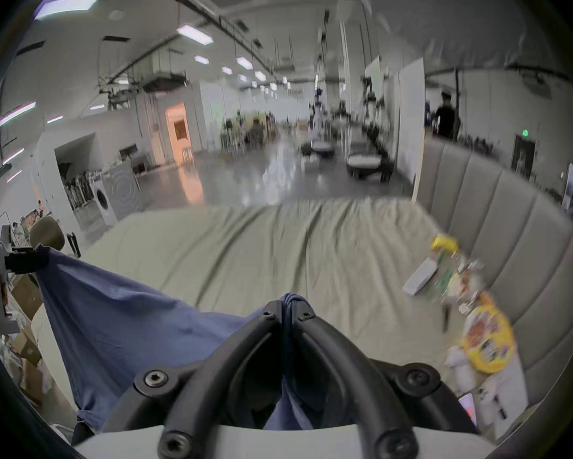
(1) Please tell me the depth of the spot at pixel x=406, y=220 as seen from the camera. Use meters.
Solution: 0.705
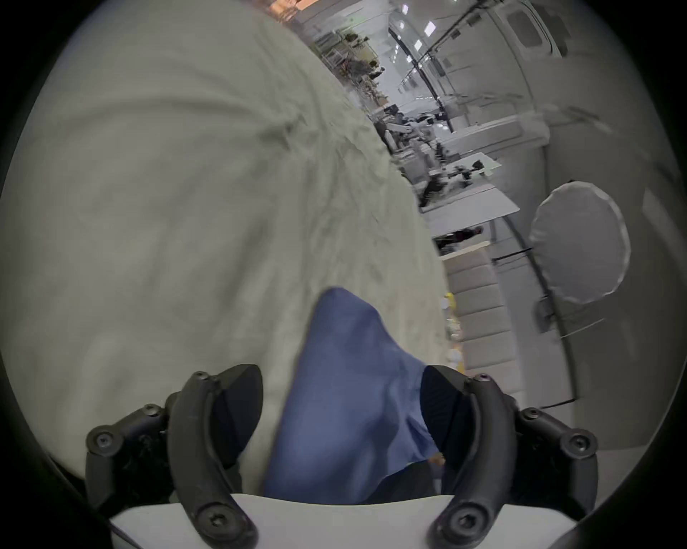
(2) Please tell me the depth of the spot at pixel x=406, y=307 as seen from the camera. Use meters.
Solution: 0.350
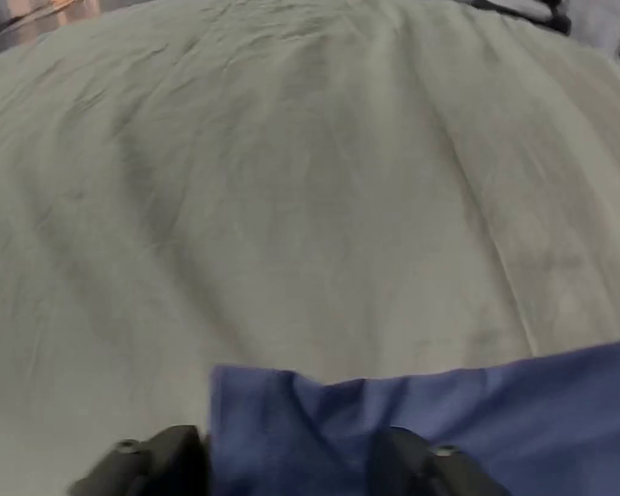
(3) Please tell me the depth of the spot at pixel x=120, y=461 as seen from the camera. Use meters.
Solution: 0.063
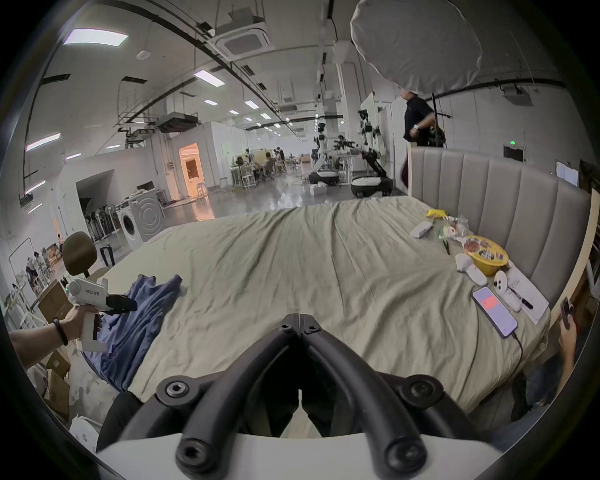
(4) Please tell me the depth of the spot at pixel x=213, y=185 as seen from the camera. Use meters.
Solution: 6.633
